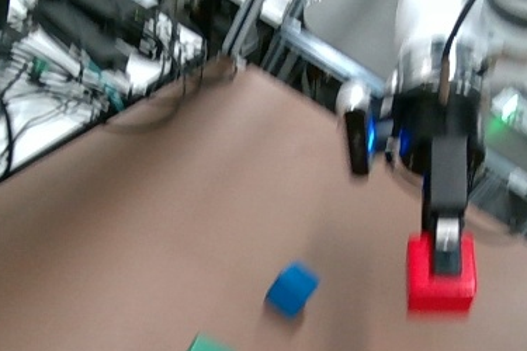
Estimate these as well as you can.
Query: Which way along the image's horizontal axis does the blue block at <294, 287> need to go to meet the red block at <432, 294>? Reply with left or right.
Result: right
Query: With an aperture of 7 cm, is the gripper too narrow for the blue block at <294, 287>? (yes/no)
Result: no
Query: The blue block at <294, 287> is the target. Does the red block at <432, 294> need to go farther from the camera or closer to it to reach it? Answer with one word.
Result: farther
